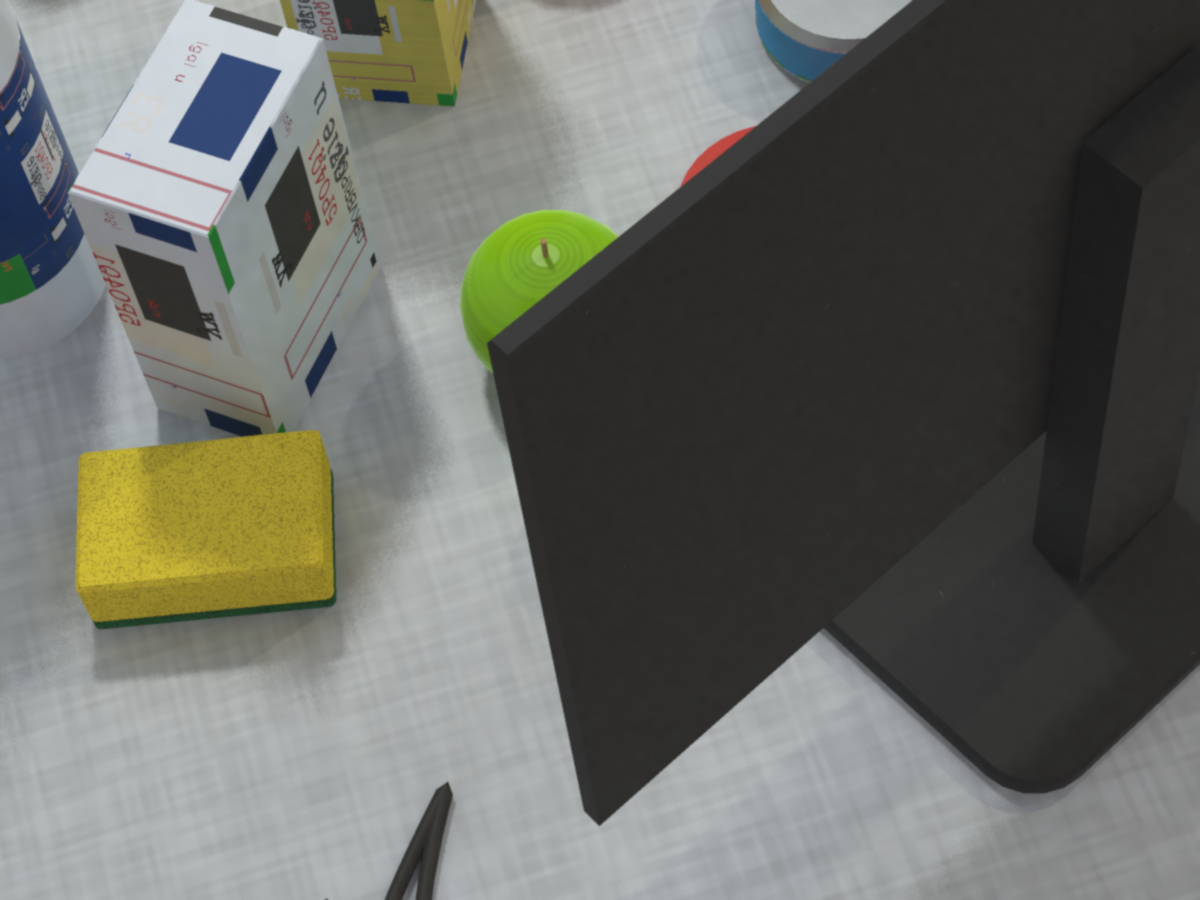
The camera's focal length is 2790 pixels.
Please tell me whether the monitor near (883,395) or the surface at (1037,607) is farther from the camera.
It's the surface at (1037,607).

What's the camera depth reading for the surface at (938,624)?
1.097 meters.

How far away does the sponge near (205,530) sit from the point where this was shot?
Close to 1.113 meters.

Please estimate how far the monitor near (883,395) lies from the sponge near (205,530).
~0.330 meters

